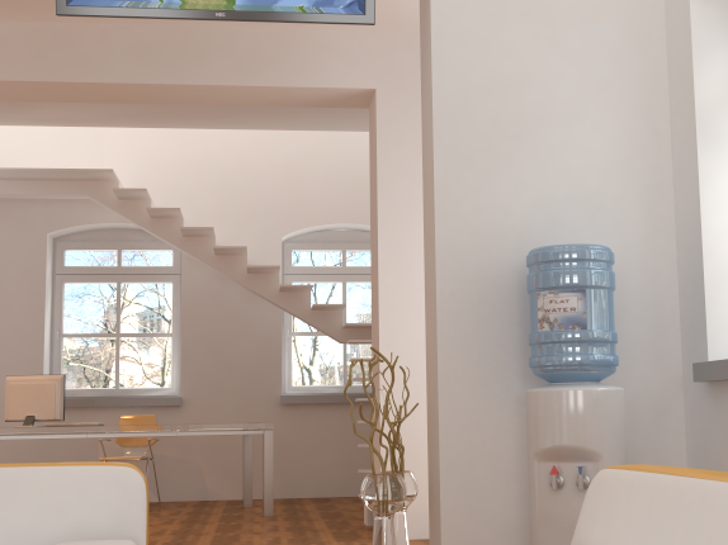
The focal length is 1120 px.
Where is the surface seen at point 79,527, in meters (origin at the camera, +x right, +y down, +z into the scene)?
(-0.90, 0.81, 3.61)

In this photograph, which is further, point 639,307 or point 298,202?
point 298,202

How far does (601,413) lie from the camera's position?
4.52 m

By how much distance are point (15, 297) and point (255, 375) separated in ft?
8.01

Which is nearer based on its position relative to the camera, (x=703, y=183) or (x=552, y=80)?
(x=703, y=183)

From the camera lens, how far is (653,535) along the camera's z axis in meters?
2.53

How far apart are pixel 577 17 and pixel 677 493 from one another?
3221mm

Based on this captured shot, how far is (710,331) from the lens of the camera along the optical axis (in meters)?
4.76

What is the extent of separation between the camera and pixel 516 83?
16.9 ft

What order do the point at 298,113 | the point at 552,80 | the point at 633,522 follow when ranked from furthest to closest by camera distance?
the point at 298,113, the point at 552,80, the point at 633,522

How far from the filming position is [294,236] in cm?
1175

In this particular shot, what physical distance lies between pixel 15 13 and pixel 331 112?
3.11 metres

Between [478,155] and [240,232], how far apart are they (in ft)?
21.5

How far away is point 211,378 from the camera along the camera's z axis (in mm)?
11171

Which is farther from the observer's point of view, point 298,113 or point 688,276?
point 298,113

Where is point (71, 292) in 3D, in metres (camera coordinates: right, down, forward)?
(-3.39, 0.23, 13.23)

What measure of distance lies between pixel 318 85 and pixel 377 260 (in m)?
1.24

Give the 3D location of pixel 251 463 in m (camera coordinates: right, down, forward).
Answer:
(-1.00, 1.71, 10.17)

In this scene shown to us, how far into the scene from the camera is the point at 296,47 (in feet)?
24.9

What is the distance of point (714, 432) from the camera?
4676mm

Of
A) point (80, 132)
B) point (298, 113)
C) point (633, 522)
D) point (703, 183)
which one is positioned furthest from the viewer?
point (80, 132)

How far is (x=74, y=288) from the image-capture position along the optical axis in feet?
43.4

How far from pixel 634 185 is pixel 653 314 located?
1.97ft
